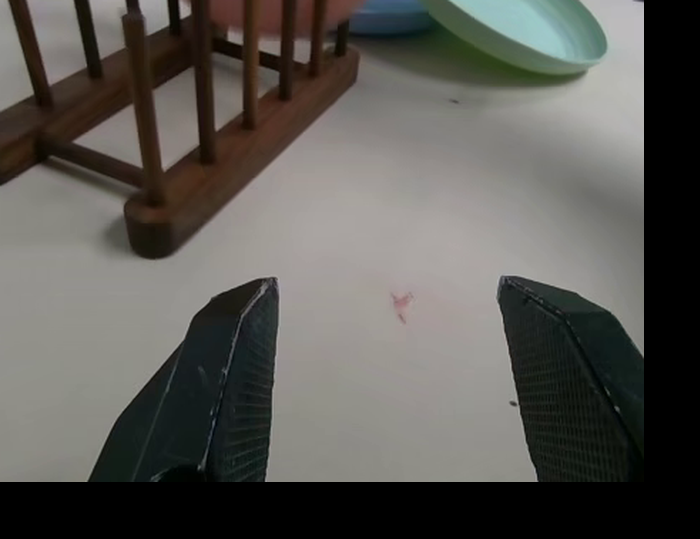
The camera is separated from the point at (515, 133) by 35.2 cm.
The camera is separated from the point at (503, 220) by 28.1 cm.
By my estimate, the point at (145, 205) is 23.4 cm from the camera.
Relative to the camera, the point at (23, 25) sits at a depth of 26.2 cm.
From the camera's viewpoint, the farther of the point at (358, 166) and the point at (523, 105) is the point at (523, 105).
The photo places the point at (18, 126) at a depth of 27.0 cm.
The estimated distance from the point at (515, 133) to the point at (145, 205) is 23.4 cm.
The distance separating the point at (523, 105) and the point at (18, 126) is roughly 30.7 cm.
